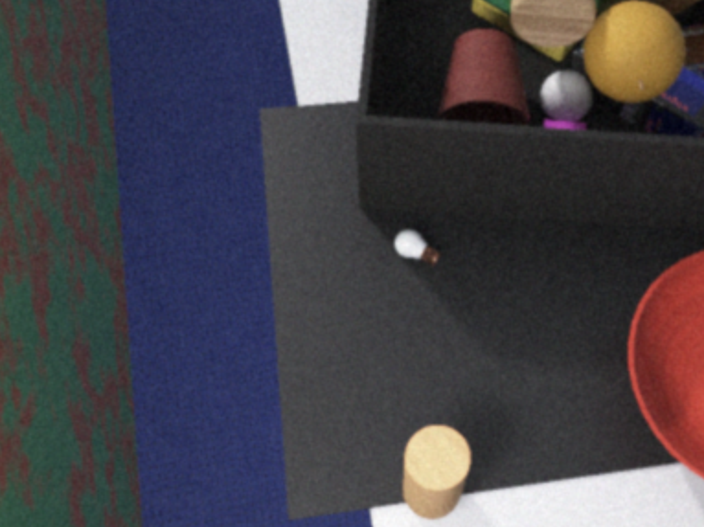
Compare the depth of the cylinder @ column 434, row 472 and point column 618, row 109; which is closer to the camera? Answer: cylinder @ column 434, row 472
Quick check: how far is point column 287, row 307 from the cylinder @ column 434, row 472 (inches)? Just the number. Answer: 7.8
Find the depth of point column 256, row 131. Use inches. Just the number. Answer: 76.0
